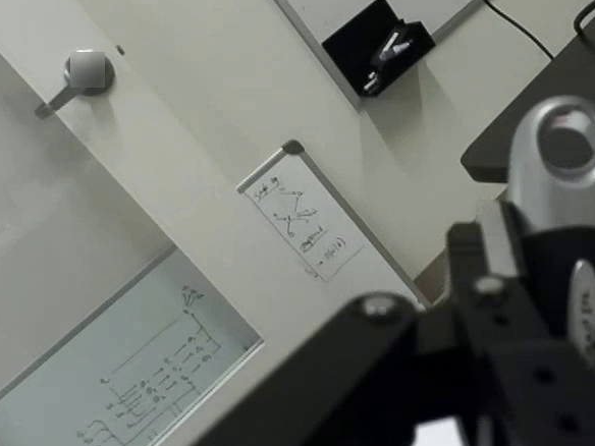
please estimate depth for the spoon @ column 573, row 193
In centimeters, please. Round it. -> About 15 centimeters.
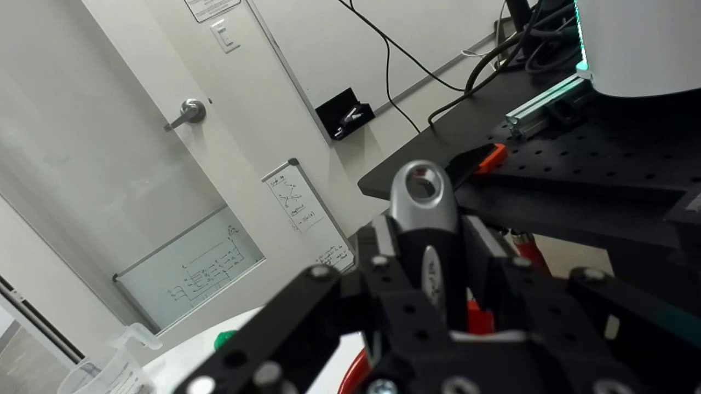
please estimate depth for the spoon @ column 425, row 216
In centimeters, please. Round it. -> About 16 centimeters.
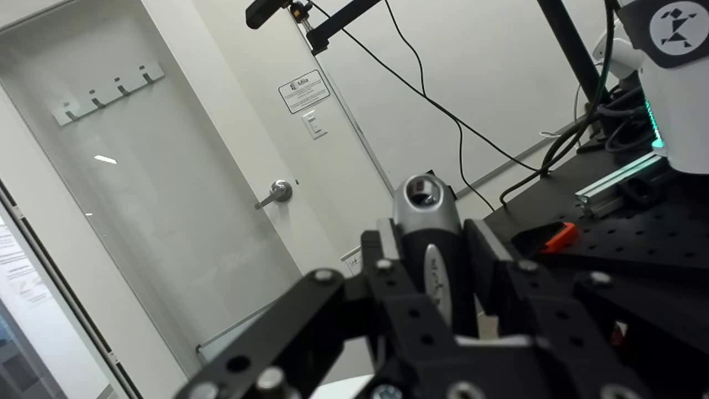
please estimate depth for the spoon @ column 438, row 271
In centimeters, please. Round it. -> About 14 centimeters.
